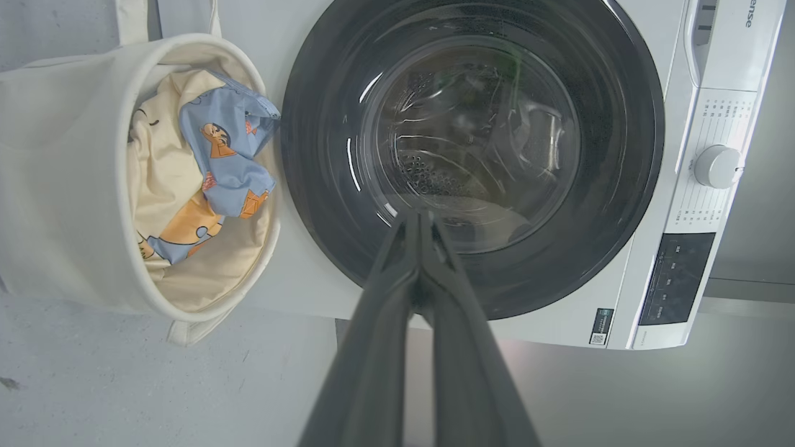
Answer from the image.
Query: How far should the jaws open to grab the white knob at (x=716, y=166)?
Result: 5.3 cm
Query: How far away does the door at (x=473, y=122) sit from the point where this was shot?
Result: 51.3 cm
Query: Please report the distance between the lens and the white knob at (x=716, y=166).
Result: 44.8 cm
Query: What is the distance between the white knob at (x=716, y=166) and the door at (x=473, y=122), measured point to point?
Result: 31.9 cm
